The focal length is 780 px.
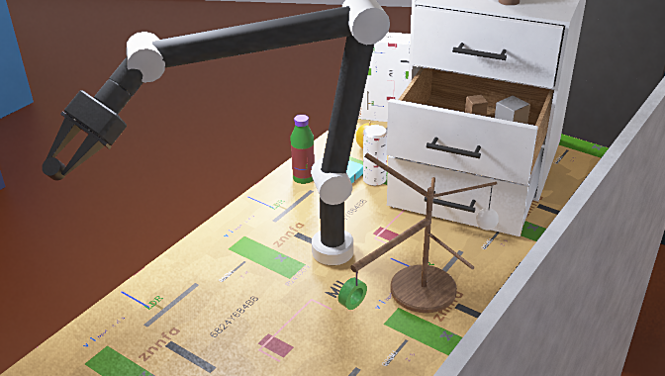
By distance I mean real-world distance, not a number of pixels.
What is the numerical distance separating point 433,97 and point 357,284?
648 mm

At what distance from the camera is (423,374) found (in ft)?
4.314

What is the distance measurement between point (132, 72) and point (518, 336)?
2.568 ft

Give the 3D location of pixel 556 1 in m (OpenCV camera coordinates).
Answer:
(0.445, -0.370, 1.552)

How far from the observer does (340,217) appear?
1.501 m

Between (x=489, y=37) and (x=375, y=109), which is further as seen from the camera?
(x=375, y=109)

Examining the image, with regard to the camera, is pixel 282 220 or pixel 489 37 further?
pixel 282 220

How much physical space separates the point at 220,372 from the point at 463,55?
78.3cm

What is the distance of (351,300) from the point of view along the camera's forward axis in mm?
1335

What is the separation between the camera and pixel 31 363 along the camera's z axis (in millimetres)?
1344

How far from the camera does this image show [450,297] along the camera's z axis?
1447 millimetres

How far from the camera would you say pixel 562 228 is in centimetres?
100.1

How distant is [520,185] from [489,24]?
320 mm

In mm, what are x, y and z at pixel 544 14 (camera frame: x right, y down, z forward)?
(407, -333, 1501)

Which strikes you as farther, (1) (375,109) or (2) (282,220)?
(1) (375,109)

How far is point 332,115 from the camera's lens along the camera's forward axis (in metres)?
1.387

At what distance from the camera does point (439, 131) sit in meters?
1.521

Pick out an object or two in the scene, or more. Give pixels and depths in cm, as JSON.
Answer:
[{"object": "block", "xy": [476, 105], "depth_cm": 167.0}, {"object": "bottle", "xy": [302, 150], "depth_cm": 172.5}, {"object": "cylinder", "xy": [53, 168], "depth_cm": 130.4}, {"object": "can", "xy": [376, 149], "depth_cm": 170.6}]
